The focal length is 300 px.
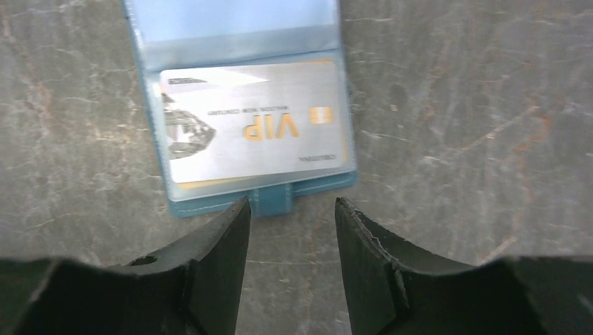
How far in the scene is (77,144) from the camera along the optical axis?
0.490 ft

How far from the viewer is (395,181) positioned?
0.183m

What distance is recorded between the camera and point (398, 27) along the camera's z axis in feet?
0.542

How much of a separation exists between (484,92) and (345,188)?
0.103 metres

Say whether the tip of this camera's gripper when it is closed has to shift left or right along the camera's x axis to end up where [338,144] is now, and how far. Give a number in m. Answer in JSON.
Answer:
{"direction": "right", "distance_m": 0.024}

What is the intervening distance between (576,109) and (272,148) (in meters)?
0.202

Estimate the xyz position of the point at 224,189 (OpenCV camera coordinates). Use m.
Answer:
(-0.035, 0.010, 0.151)

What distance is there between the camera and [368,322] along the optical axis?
0.269 feet

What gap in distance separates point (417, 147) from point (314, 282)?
104 mm

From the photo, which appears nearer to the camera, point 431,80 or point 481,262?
point 431,80

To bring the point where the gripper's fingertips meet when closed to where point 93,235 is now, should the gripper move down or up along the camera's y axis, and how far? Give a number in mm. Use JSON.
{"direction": "down", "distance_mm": 19}

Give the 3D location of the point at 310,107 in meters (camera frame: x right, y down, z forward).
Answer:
(0.008, -0.030, 0.150)

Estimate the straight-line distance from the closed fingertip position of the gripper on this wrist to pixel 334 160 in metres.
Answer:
0.031

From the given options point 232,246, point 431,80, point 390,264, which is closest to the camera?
point 390,264

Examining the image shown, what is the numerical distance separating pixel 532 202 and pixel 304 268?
16.1cm

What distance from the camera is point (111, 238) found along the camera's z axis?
0.529 feet

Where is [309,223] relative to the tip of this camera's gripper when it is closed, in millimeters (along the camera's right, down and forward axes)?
(10, 16, 29)

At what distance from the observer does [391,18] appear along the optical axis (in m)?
0.164

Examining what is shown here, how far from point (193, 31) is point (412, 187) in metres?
0.148

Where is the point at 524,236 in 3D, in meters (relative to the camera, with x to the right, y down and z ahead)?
(0.159, 0.047, 0.208)

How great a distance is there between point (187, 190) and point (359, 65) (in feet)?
0.367

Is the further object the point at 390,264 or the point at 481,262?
the point at 481,262

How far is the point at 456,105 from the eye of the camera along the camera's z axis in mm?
180

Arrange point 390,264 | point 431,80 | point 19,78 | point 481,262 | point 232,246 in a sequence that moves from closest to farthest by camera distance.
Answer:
1. point 390,264
2. point 232,246
3. point 19,78
4. point 431,80
5. point 481,262

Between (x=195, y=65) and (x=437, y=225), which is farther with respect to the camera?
(x=437, y=225)

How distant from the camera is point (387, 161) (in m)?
0.180

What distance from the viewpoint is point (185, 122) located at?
14.3 cm
